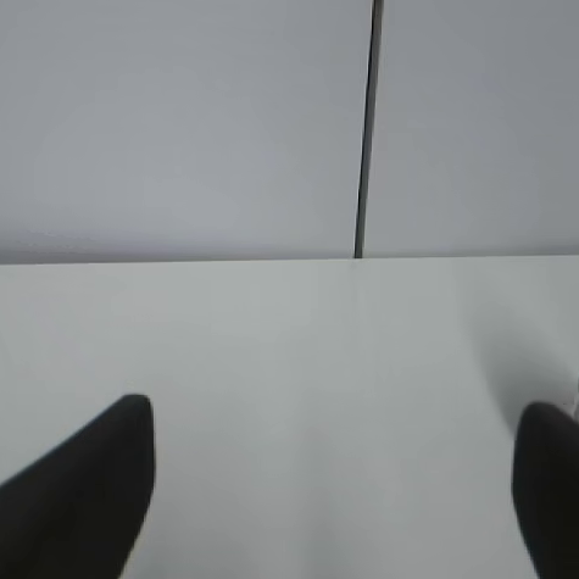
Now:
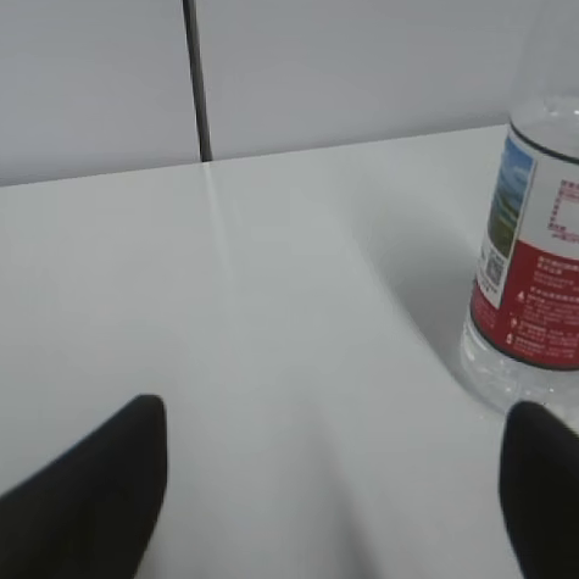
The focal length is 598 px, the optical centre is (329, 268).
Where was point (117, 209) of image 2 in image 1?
[290, 293]
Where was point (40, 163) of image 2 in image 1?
[234, 244]
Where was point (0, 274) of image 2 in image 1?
[211, 339]
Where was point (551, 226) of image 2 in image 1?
out of view
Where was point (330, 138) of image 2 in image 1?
[461, 244]
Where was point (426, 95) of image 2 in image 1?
[549, 218]
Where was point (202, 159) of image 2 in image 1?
[355, 253]
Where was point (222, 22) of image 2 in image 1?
[387, 155]
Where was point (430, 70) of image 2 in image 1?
[556, 198]
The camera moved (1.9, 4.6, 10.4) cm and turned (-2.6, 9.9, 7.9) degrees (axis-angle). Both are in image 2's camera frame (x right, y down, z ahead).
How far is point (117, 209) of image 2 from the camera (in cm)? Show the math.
Same point in image 1: (290, 293)
Lens distortion: small
With the camera's turn undone = (290, 293) rotated by (2.6, -9.9, -7.9) degrees = (186, 279)
Shift in y = 279 - 209 = 70 px
Pixels from centre = 279 - 268 = 11 px
Depth = (focal length * move down - pixels from centre * move ahead) / shift = (598 * 4.6 - 11 * 10.4) / 70 = (2750.8 - 114.4) / 70 = 2636.4 / 70 = 37.7 cm
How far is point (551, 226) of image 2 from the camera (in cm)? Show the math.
Same point in image 1: out of view, so can't triangulate
Depth by eye ≈ 20.0 cm
